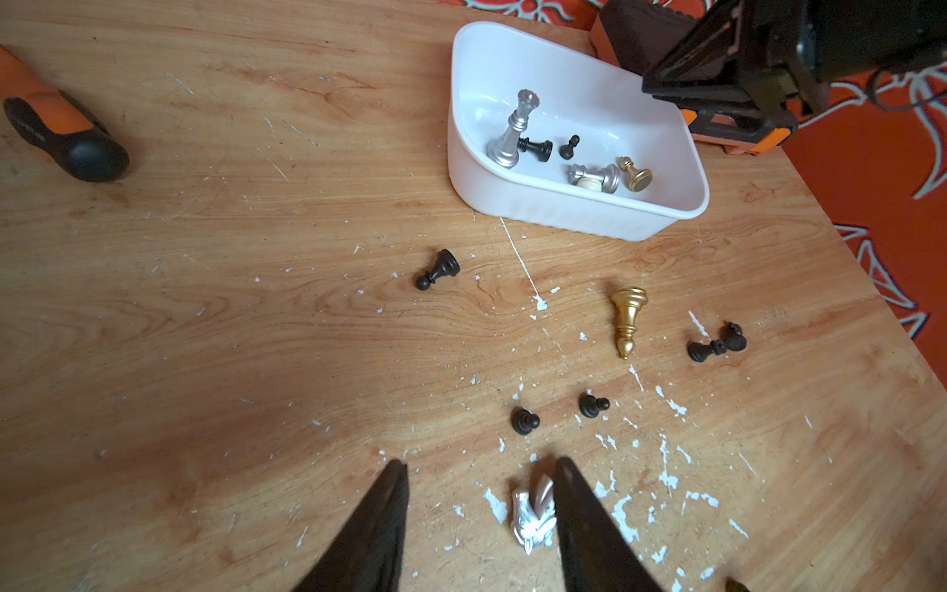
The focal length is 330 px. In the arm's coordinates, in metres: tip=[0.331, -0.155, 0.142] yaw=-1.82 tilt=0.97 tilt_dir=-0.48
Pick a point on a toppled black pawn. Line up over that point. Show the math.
Toppled black pawn: pixel (445, 268)
Where the gripper would land: (413, 468)
Gap right in the image ≈ 0.011 m
Gap up in the image ≈ 0.123 m
Image right, in the arm's axes = (cos(yaw), sin(yaw)) = (cos(-1.82), sin(-1.82)) = (-0.247, -0.969)
Image up, in the arm's axes = (-sin(yaw), cos(yaw)) = (0.969, -0.247)
Move = gap right * image right + gap up * image up = 0.011 * (-0.247, -0.969) + 0.123 * (0.969, -0.247) = (0.116, -0.041) m
Target = tip + move = (0.331, -0.155) + (0.116, -0.041) = (0.447, -0.196) m
Length of the move = sqrt(0.116^2 + (-0.041)^2) = 0.123 m
Lined up to begin with (within 0.02 m)? 0.123 >= 0.02, so no
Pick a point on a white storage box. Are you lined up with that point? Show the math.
White storage box: pixel (593, 101)
Where the gripper would land: (413, 468)
Gap right in the image ≈ 0.158 m
Gap up in the image ≈ 0.326 m
Image right, in the arm's axes = (cos(yaw), sin(yaw)) = (cos(-1.82), sin(-1.82)) = (-0.247, -0.969)
Image up, in the arm's axes = (-sin(yaw), cos(yaw)) = (0.969, -0.247)
Move = gap right * image right + gap up * image up = 0.158 * (-0.247, -0.969) + 0.326 * (0.969, -0.247) = (0.277, -0.234) m
Target = tip + move = (0.331, -0.155) + (0.277, -0.234) = (0.608, -0.389) m
Length of the move = sqrt(0.277^2 + (-0.234)^2) = 0.363 m
Lined up (within 0.02 m)? 0.363 >= 0.02, so no
